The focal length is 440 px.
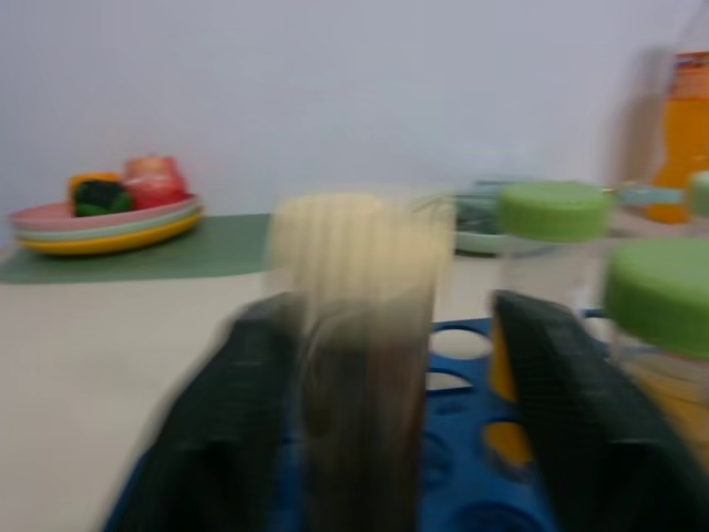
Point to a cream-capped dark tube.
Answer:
(359, 365)

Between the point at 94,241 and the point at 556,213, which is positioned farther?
the point at 94,241

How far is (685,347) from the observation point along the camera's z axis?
0.290 feet

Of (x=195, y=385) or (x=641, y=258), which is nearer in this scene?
(x=195, y=385)

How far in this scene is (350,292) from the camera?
0.096 m

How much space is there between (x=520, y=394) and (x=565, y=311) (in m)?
0.018

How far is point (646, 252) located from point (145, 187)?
0.536m

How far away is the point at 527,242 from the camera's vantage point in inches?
5.26

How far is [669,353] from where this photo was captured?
9.6cm

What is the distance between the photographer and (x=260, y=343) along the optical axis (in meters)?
0.076

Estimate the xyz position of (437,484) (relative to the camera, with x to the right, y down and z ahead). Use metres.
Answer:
(0.022, 0.057, 0.115)

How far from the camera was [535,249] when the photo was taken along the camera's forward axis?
135 millimetres

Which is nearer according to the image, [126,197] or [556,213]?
[556,213]

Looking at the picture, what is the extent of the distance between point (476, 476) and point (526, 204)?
0.257 ft

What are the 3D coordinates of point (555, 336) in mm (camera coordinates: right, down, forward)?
(35, 12, 75)

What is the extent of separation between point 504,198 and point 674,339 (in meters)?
0.060

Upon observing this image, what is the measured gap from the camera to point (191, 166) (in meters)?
0.587

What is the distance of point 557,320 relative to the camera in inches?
3.15
